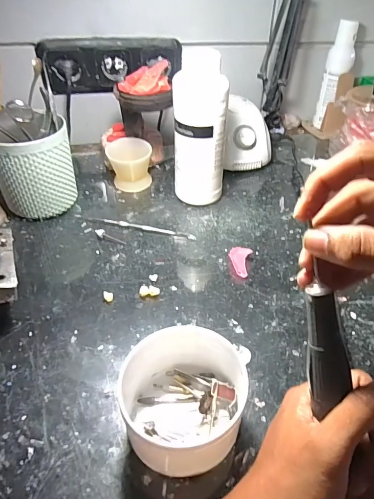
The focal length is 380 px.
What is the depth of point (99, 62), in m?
0.589
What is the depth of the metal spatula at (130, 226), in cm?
48.7
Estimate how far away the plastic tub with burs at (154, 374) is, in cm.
29.9
